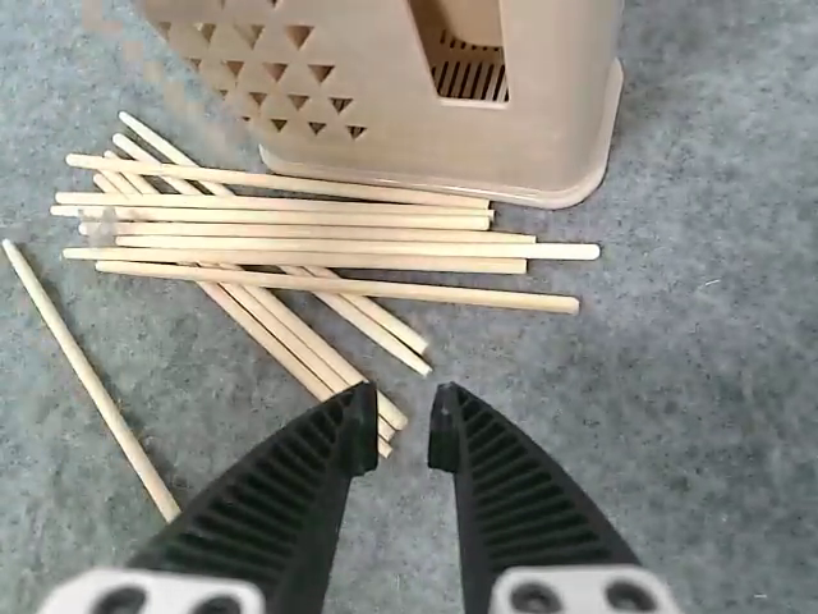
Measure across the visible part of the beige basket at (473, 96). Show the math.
Physical size ≈ 14.8 cm
Opposite edges: (228, 103), (617, 103)
Size in the image = 617 - 228 = 389 px
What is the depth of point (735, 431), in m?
0.181
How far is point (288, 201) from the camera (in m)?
0.243
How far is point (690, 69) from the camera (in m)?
0.230
